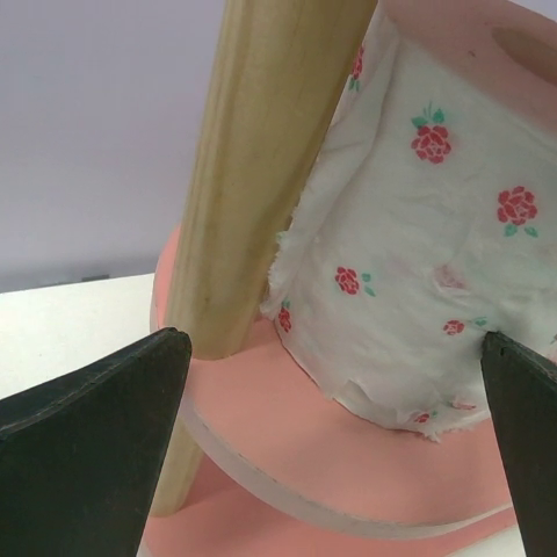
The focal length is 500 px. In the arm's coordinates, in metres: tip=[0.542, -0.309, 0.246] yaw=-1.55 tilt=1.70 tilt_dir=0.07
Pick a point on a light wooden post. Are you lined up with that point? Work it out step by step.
Light wooden post: at (289, 40)
Spot straight below the gripper: (332, 341)
Offset right in the picture ≈ -0.037 m
Offset up in the picture ≈ 0.005 m
Picture right, in the arm's axes = (cos(yaw), sin(yaw)) = (cos(-1.55), sin(-1.55)) = (0.021, -1.000)
Picture up, in the arm's axes = (-sin(yaw), cos(yaw)) = (1.000, 0.021)
Move = offset right * picture right + offset up * picture up = -0.037 * (0.021, -1.000) + 0.005 * (1.000, 0.021) = (0.004, 0.037) m
Goal = tip + move = (0.542, -0.309) + (0.004, 0.037) = (0.546, -0.272) m
Distance to move = sqrt(0.004^2 + 0.037^2) = 0.037 m
Lined up (within 0.02 m)? 0.037 >= 0.02, so no
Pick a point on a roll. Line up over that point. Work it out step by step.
Roll: at (514, 171)
Spot straight below the gripper: (332, 341)
Offset right in the picture ≈ 0.015 m
Offset up in the picture ≈ -0.005 m, after correcting for the viewing angle (in raw pixels, the point is above the landing spot)
Picture right, in the arm's axes = (cos(yaw), sin(yaw)) = (cos(-1.55), sin(-1.55)) = (0.021, -1.000)
Picture up, in the arm's axes = (-sin(yaw), cos(yaw)) = (1.000, 0.021)
Move = offset right * picture right + offset up * picture up = 0.015 * (0.021, -1.000) + (-0.005) * (1.000, 0.021) = (-0.005, -0.015) m
Goal = tip + move = (0.542, -0.309) + (-0.005, -0.015) = (0.537, -0.324) m
Distance to move = sqrt((-0.005)^2 + (-0.015)^2) = 0.016 m
Lined up to begin with (within 0.02 m)? 0.016 < 0.02, so yes
